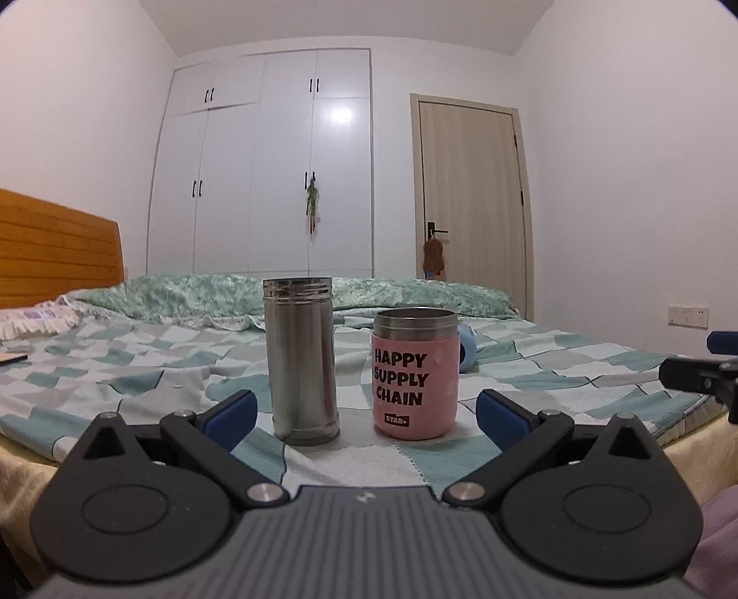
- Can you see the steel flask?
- yes
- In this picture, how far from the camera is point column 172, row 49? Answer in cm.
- 200 cm
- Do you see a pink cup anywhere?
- yes
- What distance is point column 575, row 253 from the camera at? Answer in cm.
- 193 cm
